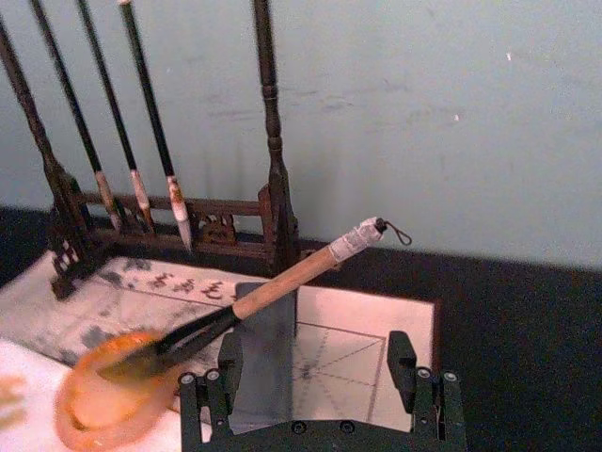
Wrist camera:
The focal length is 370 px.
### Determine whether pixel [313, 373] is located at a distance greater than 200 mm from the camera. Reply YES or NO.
YES

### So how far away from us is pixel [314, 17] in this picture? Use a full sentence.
The picture puts pixel [314, 17] at a depth of 347 mm.

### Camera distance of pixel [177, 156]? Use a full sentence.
In camera coordinates, pixel [177, 156] has a depth of 486 mm.

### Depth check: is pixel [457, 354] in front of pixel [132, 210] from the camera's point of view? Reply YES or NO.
YES

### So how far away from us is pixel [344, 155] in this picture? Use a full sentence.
The distance from the camera to pixel [344, 155] comes out to 409 mm.

